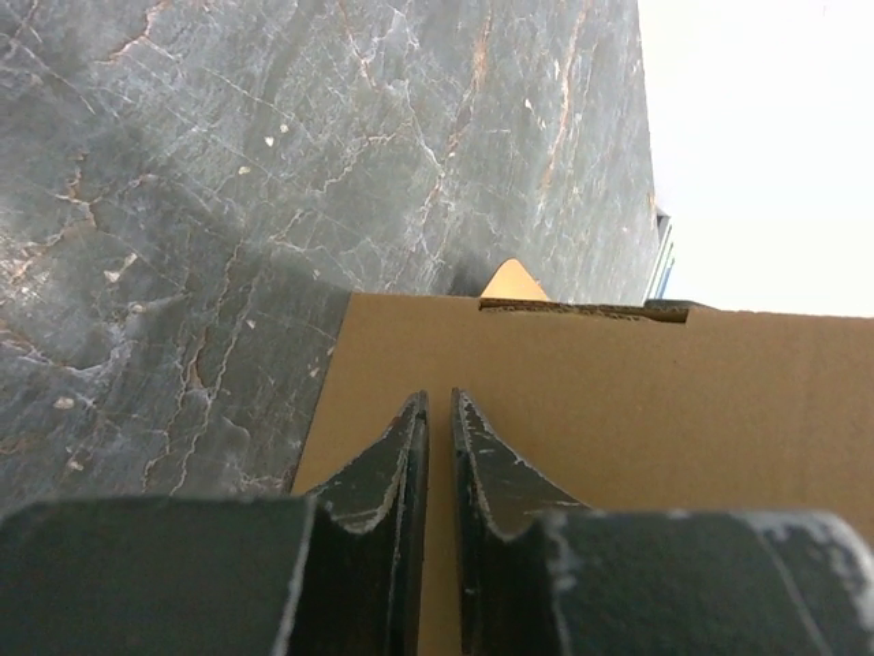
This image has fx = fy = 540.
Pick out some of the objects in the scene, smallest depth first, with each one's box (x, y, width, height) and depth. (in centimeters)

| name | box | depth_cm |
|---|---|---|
| brown cardboard box | [295, 295, 579, 361] | 13.8 |
| light wooden object | [481, 258, 69, 43] | 30.5 |

